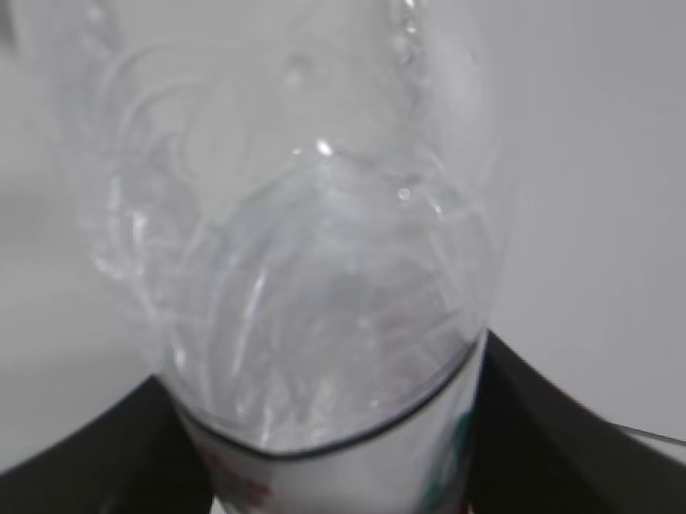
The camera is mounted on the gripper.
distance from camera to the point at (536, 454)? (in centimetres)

approx. 6.9 centimetres

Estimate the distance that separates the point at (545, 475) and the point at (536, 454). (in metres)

approx. 0.003 metres

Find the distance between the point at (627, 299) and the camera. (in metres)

approx. 0.297 metres

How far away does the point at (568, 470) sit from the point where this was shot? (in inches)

approx. 2.5 inches

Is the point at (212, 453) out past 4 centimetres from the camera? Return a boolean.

true

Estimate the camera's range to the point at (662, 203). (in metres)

approx. 0.287 metres

